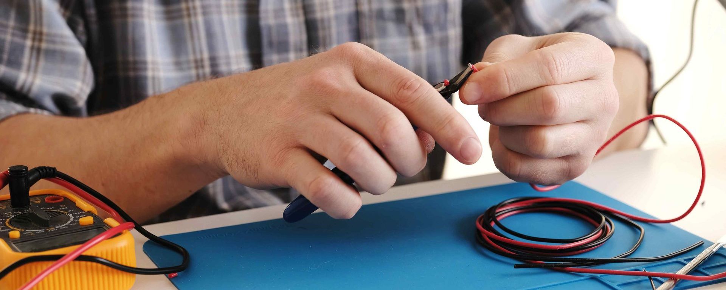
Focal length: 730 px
Tell me which of point (143, 135) and point (402, 140) sits nearer to the lens. Point (402, 140)
the depth at the multimeter rotary dial? 41.8 centimetres
How far is point (116, 237) from me, looking through this camera? 41.2 centimetres
What is the distance between the camera and point (275, 115)? 47.0 centimetres
How far does point (116, 237) sit from the multimeter rotary dial seen at (31, 225)? 5.2 centimetres
